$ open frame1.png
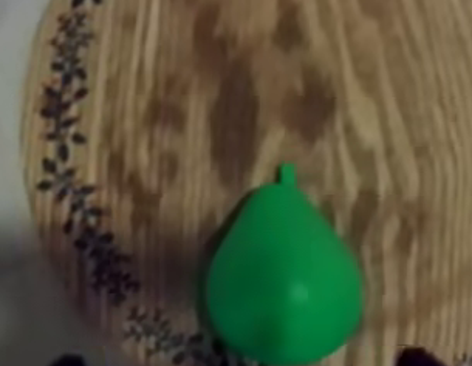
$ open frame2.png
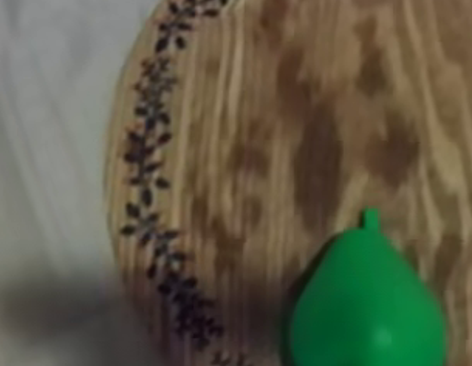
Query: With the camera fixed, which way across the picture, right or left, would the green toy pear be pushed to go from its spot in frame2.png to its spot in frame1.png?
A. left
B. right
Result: A
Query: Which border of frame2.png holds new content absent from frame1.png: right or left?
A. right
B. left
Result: B
